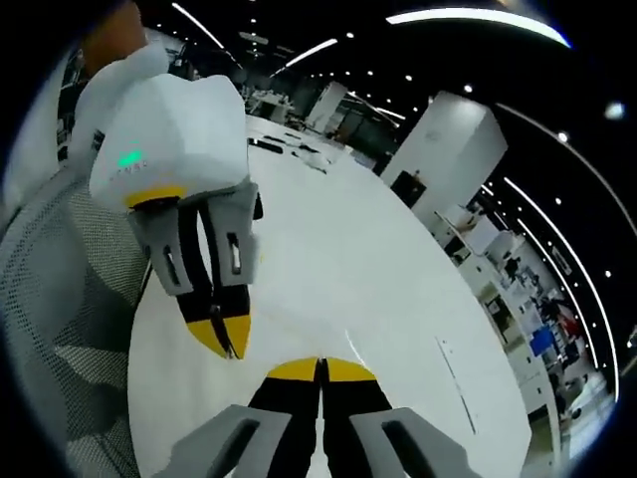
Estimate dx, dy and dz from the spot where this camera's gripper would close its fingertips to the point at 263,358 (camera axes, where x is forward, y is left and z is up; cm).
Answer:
(9.6, 7.9, -7.1)

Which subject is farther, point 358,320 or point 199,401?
point 358,320

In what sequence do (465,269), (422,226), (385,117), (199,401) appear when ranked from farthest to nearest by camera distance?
1. (385,117)
2. (465,269)
3. (422,226)
4. (199,401)

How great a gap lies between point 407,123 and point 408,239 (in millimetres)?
4215

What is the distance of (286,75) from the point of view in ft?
11.629

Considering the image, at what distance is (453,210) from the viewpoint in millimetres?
2048

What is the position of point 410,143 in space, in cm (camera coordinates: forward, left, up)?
(226.8, -117.9, 141.6)

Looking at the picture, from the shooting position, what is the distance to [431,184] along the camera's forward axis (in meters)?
2.025

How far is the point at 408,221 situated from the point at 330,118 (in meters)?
4.583

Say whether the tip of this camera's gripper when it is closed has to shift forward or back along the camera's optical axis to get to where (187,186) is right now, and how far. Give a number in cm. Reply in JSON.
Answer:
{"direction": "back", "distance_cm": 6.7}

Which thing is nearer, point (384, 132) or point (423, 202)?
point (423, 202)

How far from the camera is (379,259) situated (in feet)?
1.798

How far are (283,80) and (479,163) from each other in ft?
14.611

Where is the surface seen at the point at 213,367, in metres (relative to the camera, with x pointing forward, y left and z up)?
(0.183, 0.116, -0.126)

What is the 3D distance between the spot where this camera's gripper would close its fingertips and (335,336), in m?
0.189

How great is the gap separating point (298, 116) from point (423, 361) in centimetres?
529.2

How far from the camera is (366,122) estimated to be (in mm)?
4316

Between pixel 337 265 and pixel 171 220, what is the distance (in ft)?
1.172

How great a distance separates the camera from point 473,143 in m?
1.653

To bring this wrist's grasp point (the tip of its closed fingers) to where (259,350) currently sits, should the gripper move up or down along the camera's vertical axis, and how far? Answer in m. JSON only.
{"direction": "down", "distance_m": 0.063}

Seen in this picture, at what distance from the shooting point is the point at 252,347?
8.94 inches

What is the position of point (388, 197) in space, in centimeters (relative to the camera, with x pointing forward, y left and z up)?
(116.9, -41.1, 32.9)

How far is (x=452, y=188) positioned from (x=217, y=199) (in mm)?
2680

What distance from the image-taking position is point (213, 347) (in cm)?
13.9

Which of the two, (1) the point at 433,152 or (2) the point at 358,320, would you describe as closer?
(2) the point at 358,320

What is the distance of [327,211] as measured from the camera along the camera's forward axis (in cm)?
59.4

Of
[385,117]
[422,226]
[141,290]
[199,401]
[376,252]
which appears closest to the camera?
[199,401]
